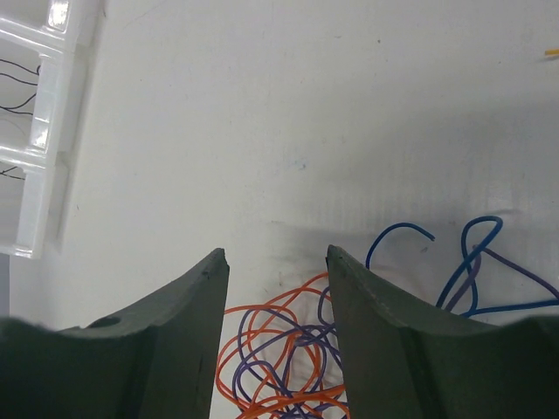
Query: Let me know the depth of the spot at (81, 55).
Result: 34 centimeters
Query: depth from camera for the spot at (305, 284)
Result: 19 centimeters
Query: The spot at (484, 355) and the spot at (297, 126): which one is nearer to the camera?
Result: the spot at (484, 355)
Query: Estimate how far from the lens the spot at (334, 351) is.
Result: 18 centimeters
